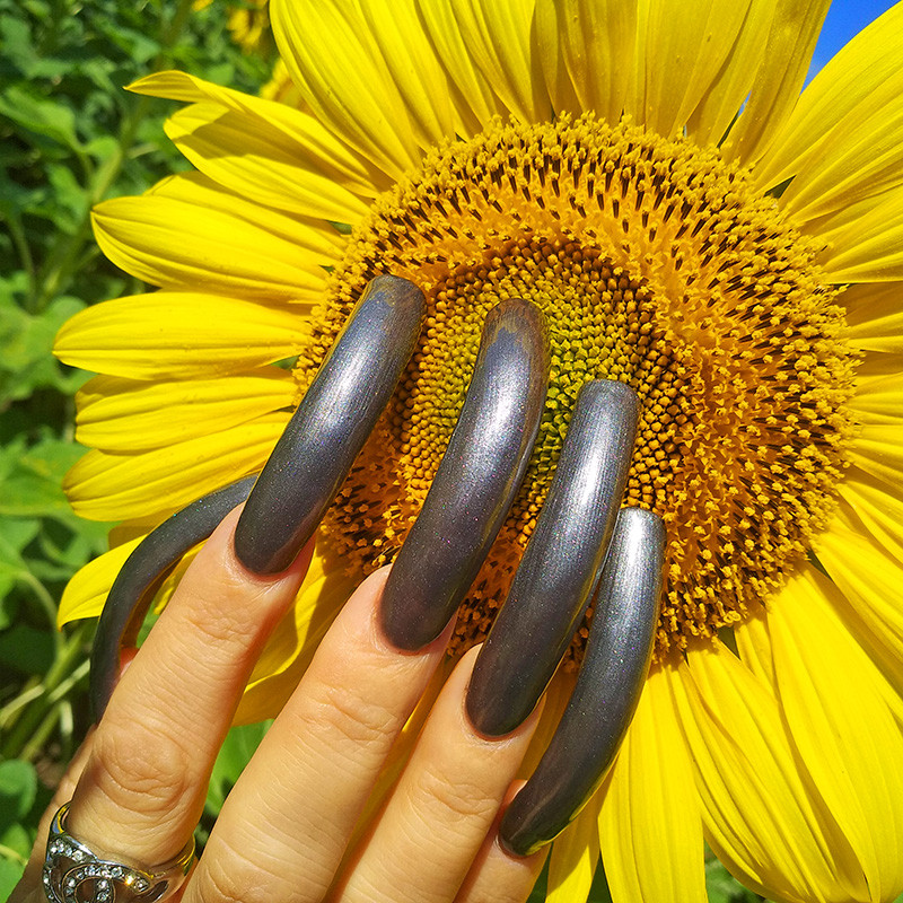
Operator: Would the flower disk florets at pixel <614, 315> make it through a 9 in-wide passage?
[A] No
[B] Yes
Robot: B
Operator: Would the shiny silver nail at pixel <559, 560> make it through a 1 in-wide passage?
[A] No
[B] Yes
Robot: B
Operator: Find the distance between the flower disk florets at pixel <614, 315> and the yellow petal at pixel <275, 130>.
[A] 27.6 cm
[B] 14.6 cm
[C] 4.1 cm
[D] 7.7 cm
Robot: D
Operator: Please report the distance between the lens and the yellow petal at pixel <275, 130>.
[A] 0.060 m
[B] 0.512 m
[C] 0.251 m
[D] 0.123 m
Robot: C
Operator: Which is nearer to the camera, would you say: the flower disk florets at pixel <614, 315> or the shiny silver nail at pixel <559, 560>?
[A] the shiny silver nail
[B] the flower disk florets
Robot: A
